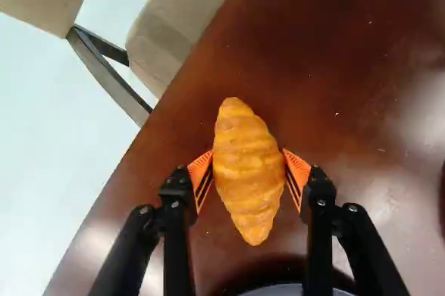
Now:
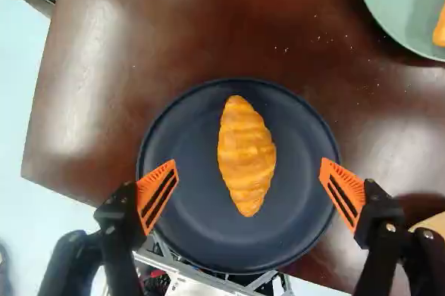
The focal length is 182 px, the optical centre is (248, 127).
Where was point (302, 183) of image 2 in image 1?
out of view
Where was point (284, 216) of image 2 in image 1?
out of view
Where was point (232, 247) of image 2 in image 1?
out of view
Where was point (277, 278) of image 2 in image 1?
out of view
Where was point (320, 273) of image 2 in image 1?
out of view
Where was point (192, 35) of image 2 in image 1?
[281, 220]
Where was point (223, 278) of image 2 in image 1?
out of view
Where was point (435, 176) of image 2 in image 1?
out of view
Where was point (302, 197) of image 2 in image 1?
out of view
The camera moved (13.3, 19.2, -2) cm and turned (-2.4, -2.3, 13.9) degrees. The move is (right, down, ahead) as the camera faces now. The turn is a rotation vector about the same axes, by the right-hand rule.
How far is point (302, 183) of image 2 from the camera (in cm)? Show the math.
Match in image 1: out of view, so can't triangulate
Estimated depth ≈ 23.5 cm
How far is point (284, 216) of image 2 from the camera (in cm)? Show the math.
Match in image 1: out of view, so can't triangulate
Estimated depth ≈ 24.0 cm
